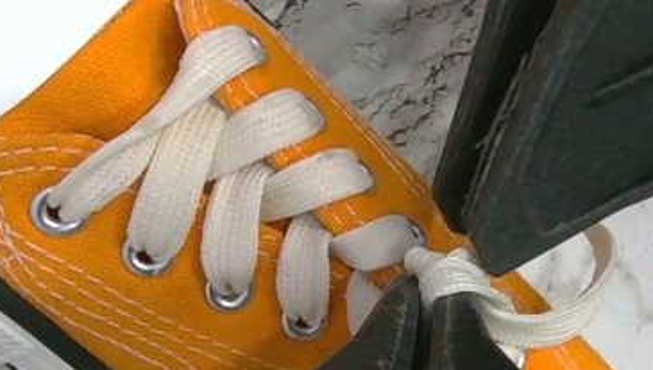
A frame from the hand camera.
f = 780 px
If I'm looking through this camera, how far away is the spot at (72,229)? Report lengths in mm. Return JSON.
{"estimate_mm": 150}

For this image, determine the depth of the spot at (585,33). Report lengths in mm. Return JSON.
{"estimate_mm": 127}

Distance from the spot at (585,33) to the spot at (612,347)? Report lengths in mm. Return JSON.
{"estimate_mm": 175}

